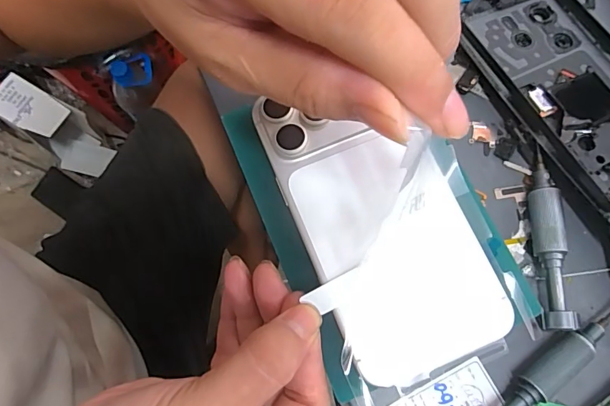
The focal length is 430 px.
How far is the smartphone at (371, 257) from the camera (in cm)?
20.9
